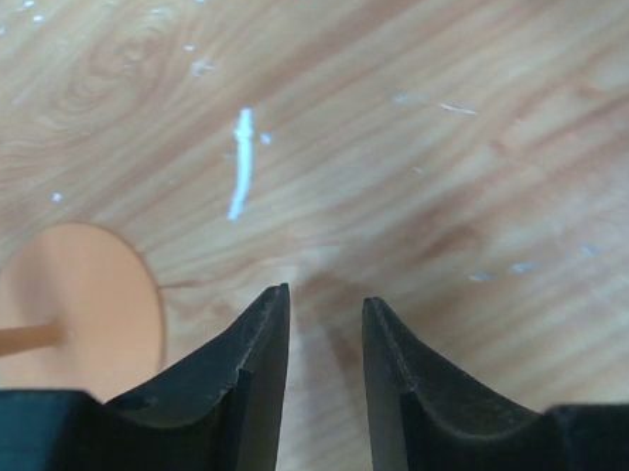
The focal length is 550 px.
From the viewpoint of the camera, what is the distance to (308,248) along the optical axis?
16.1cm

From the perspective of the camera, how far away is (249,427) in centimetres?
8.4

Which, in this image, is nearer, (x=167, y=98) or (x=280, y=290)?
(x=280, y=290)

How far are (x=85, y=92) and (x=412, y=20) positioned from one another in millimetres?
114

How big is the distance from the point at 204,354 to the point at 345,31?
0.342 ft

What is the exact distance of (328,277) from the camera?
159 millimetres

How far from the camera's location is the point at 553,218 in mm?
138

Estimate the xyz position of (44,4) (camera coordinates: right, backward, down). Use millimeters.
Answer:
(-98, -200, -83)

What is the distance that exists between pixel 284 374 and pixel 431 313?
0.042 meters

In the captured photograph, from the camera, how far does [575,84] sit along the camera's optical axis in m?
0.138

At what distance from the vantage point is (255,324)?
0.117 meters

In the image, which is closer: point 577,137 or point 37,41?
point 577,137

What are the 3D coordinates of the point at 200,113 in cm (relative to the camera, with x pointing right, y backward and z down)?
(-3.6, -17.6, -3.8)

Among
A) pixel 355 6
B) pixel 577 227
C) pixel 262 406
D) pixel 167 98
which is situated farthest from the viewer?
pixel 167 98

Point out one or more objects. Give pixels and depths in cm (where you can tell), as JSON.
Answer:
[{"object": "wooden table", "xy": [460, 108], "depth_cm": 14.7}, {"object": "orange wine glass", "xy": [77, 306]}]

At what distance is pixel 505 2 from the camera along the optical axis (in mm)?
145

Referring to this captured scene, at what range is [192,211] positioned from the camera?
0.175 metres

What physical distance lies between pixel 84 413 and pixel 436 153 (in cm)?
12.8
